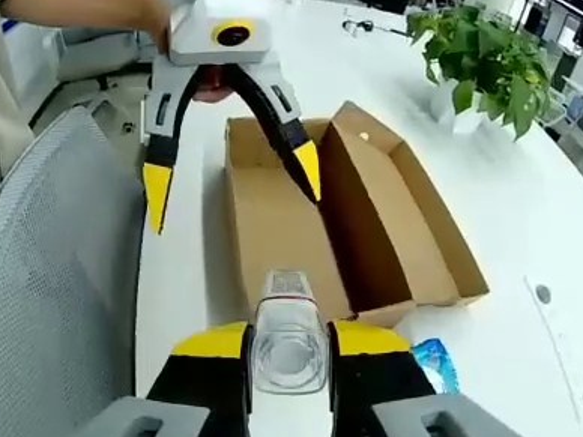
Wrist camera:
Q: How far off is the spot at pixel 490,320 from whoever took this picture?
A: 14.4 inches
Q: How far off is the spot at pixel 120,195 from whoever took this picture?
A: 14.7 inches
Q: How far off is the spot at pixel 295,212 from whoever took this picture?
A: 17.2 inches
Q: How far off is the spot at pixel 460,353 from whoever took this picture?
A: 13.1 inches
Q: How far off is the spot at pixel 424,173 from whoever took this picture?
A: 18.4 inches
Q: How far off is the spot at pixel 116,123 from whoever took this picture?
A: 63.6 inches
